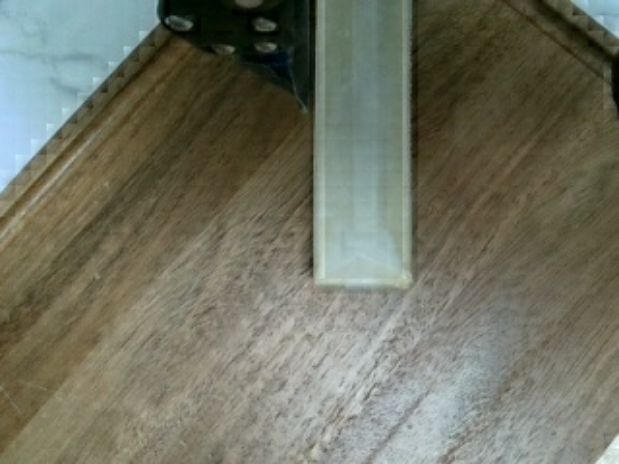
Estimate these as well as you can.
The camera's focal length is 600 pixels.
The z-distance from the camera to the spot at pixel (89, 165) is 23.2 centimetres.
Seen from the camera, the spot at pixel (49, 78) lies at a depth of 25.2 centimetres.
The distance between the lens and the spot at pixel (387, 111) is 19.5 centimetres.
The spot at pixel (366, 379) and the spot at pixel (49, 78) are 17.7 centimetres apart.
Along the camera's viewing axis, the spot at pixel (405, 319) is 21.6 centimetres out.
